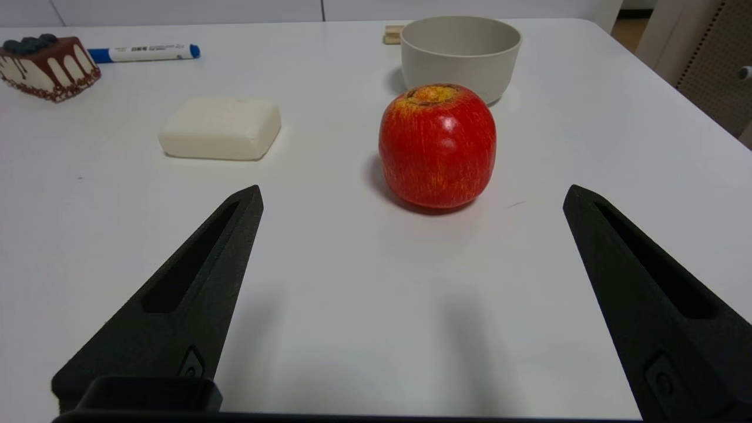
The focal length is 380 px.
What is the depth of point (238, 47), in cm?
51.7
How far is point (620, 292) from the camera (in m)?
0.093
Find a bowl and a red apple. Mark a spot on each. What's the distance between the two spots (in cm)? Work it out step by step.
Bowl: at (468, 43), depth ≈ 41.3 cm
Red apple: at (437, 136), depth ≈ 22.1 cm
Offset in the image plane ≈ 15.5 cm
Depth offset = 41.3 − 22.1 = 19.2 cm
Distance = √(offset in the image plane² + depth offset²) = √(15.5² + 19.2²) = 24.7 cm
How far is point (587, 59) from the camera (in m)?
0.468
